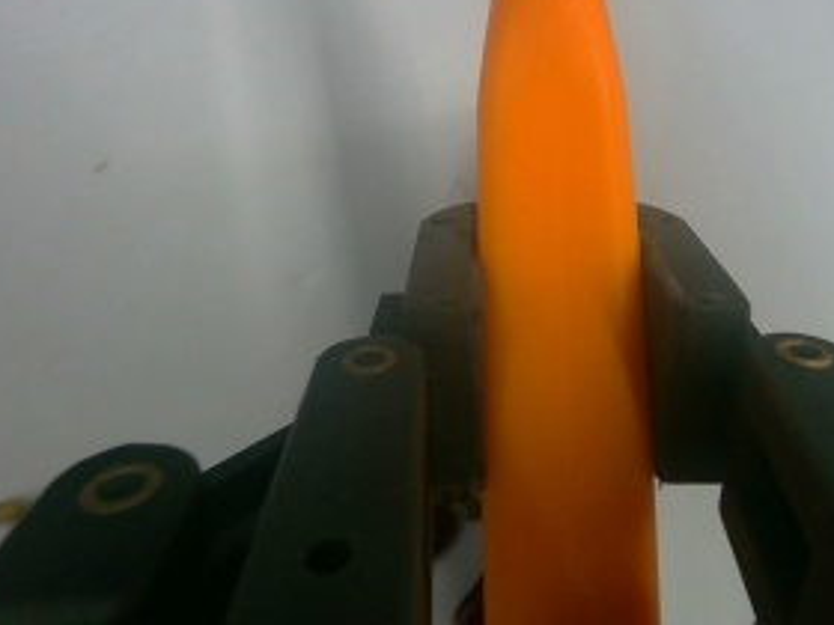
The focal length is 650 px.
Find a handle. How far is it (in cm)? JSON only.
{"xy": [555, 135], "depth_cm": 8.3}
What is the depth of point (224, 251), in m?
0.13
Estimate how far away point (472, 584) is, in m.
0.13
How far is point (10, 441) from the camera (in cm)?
11.6
